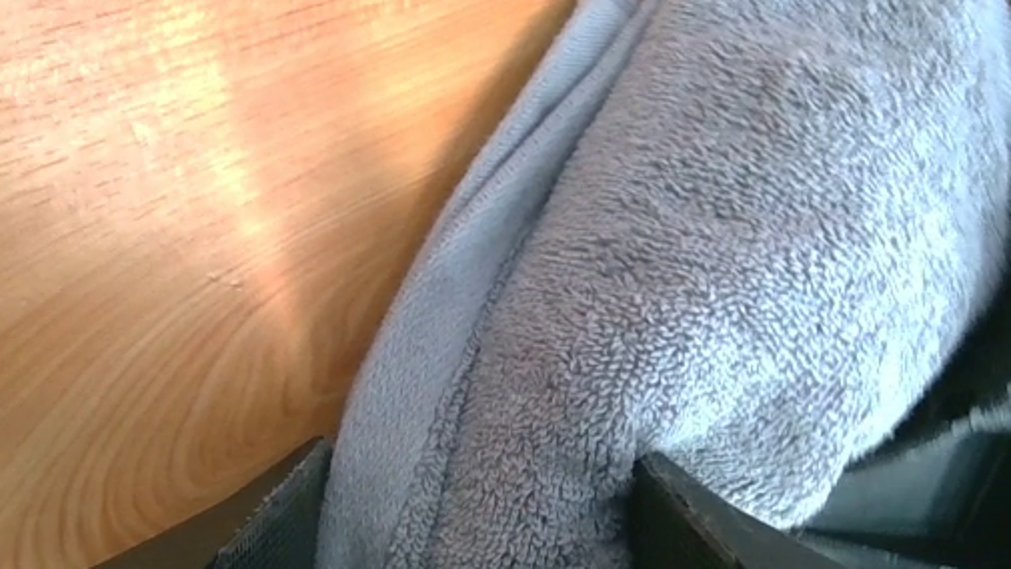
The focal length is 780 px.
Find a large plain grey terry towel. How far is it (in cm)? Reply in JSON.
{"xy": [813, 175], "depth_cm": 13.5}
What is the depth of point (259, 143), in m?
0.123
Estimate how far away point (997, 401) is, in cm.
14.6
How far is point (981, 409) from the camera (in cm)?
14.8
